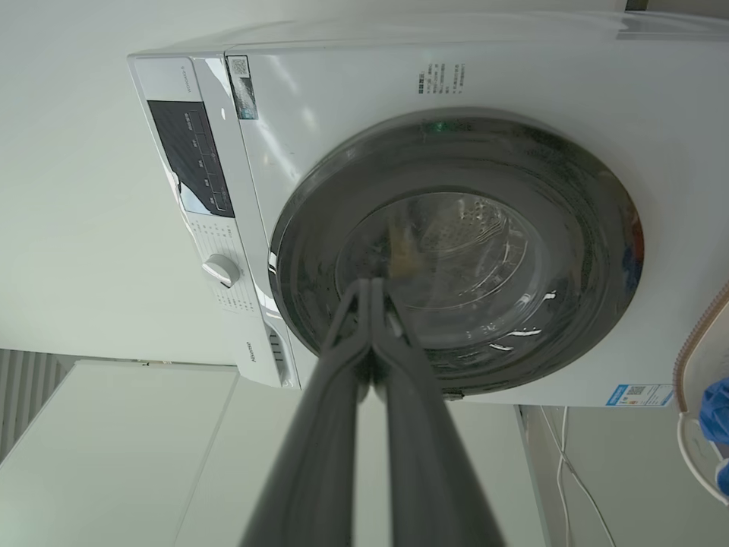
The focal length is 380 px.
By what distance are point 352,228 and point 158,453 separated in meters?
1.42

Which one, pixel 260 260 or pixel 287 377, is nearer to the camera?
pixel 260 260

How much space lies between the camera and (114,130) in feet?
3.41

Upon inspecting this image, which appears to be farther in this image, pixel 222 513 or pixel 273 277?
pixel 222 513

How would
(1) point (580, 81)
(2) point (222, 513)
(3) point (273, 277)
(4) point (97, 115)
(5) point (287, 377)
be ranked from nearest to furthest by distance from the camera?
(1) point (580, 81), (3) point (273, 277), (5) point (287, 377), (4) point (97, 115), (2) point (222, 513)

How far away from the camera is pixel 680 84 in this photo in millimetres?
365

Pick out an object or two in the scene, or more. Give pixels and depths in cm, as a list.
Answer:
- door (588, 229): 43.2 cm

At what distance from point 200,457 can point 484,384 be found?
1.22 metres

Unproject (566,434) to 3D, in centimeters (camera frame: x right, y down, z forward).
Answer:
(65.1, 52.3, 120.8)

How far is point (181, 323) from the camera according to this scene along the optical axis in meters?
1.53

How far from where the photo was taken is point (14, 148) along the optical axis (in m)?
1.10

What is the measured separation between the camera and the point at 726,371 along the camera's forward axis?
493mm

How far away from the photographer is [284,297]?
1.758 ft

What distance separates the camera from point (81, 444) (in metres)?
1.45

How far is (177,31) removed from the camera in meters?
0.88

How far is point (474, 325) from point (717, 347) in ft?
1.05

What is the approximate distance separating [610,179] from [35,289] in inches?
76.02

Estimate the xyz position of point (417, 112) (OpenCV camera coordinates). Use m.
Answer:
(0.055, -0.172, 0.399)
